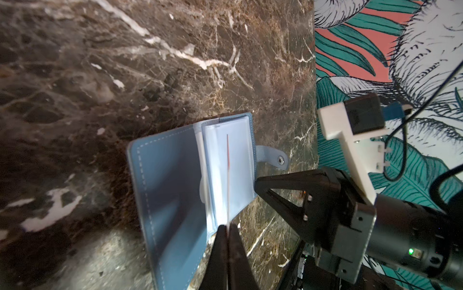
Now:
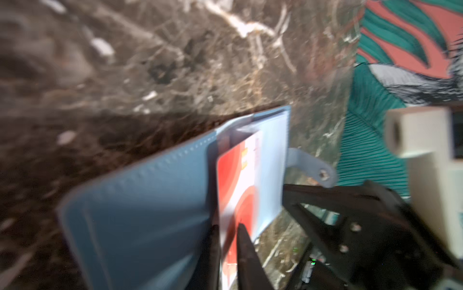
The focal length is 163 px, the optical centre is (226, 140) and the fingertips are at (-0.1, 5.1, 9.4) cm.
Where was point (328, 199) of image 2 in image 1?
[289, 181]
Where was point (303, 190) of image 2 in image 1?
[272, 178]
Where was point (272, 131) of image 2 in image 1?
[235, 130]
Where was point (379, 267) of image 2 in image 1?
[329, 223]
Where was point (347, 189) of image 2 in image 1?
[305, 172]
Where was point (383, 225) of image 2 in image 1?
[325, 190]
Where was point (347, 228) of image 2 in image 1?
[305, 201]
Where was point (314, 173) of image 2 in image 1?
[275, 161]
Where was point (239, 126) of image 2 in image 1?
[207, 126]
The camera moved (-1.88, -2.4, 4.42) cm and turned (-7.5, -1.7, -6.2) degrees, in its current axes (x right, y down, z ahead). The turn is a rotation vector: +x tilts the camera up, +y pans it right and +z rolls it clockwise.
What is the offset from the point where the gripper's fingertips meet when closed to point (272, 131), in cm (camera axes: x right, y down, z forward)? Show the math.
Same point in image 1: (235, 130)
Lens distortion: small
Corrected for the turn = (235, 130) rotated by (7.5, 1.7, 6.2) degrees = (242, 110)
Disparity in x = 242 − 272 = -30 px
Pixels from centre = 242 − 226 = 16 px
Depth = (focal length × move right − pixels from centre × move ahead) / disparity = (163 × (-1.88) − 16 × 4.42) / (-30) = (-306.44 − 70.72) / (-30) = -377.16 / (-30) = 12.6 cm
Right of the camera = (x − centre x) × depth / focal length = (272 − 226) × 12.6 / 163 = 3.6 cm
Down from the camera = (y − centre y) × depth / focal length = (131 − 140) × 12.6 / 163 = -0.7 cm
Offset = (right, down, depth) − fingertips = (3.6, -0.7, 12.6) − (-0.1, 5.1, 9.4) = (3.7, -5.8, 3.2) cm
Between the fingers? no
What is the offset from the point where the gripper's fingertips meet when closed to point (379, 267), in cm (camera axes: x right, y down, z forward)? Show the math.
Same point in image 1: (329, 223)
Lens distortion: small
Corrected for the turn = (329, 223) rotated by (7.5, 1.7, 6.2) degrees = (321, 209)
Disparity in x = 321 − 379 = -58 px
Pixels from centre = 321 − 226 = 95 px
Depth = (focal length × move right − pixels from centre × move ahead) / disparity = (163 × (-1.88) − 95 × 4.42) / (-58) = (-306.44 − 419.9) / (-58) = -726.34 / (-58) = 12.5 cm
Right of the camera ≈ 11.8 cm
Down from the camera ≈ 9.2 cm
Offset = (right, down, depth) − fingertips = (11.8, 9.2, 12.5) − (-0.1, 5.1, 9.4) = (11.9, 4.1, 3.1) cm
Between the fingers? no
